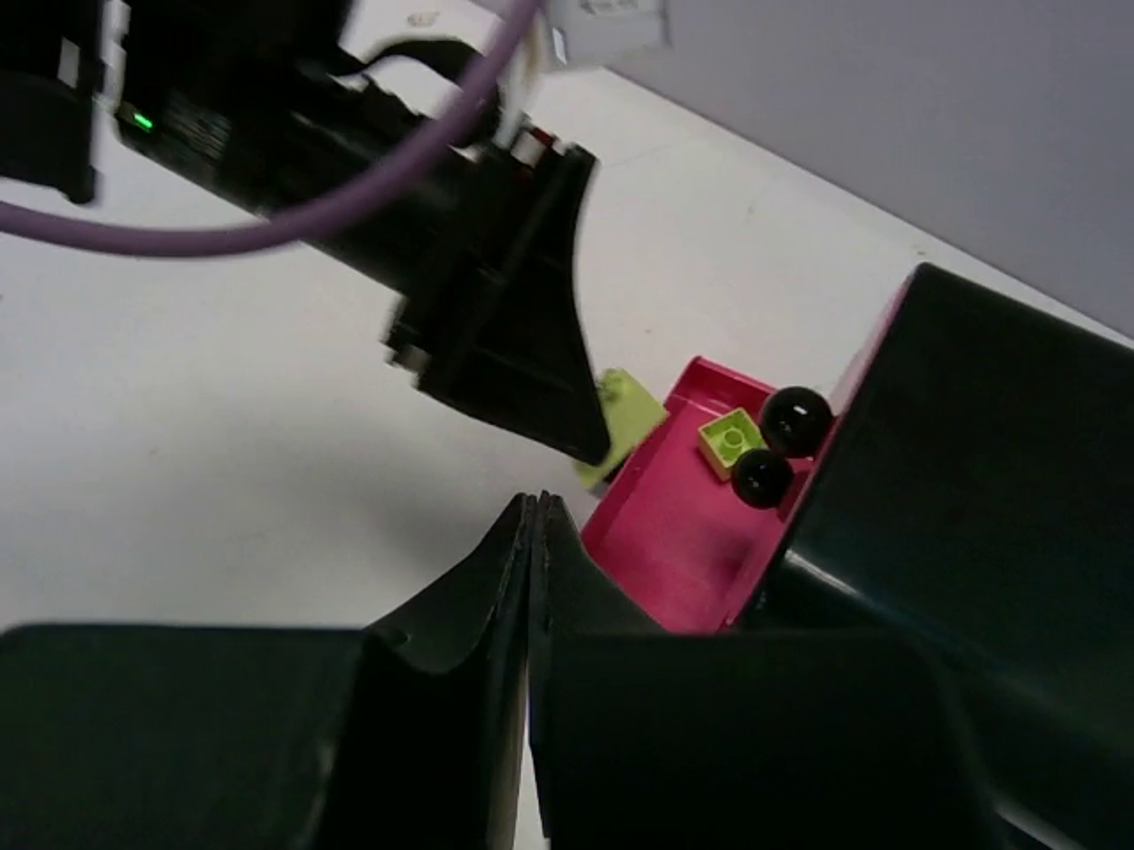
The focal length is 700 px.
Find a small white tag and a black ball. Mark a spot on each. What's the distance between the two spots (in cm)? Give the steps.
Small white tag: at (589, 30), depth: about 22.6 cm
Black ball: at (798, 417), depth: about 28.5 cm
Gap across the image: about 15.3 cm
Depth gap = 28.5 - 22.6 = 5.9 cm
Total distance = sqrt(gap across the image^2 + depth gap^2) = sqrt(15.3^2 + 5.9^2) = 16.4 cm
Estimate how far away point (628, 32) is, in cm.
22.9
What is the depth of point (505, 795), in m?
0.073
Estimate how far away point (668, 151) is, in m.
0.583
